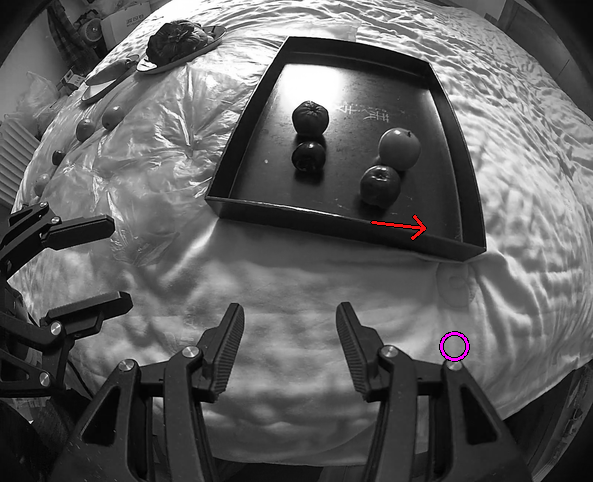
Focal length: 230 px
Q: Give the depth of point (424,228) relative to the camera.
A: About 7 in
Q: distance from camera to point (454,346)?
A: About 5 in
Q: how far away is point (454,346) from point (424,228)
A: About 4 in
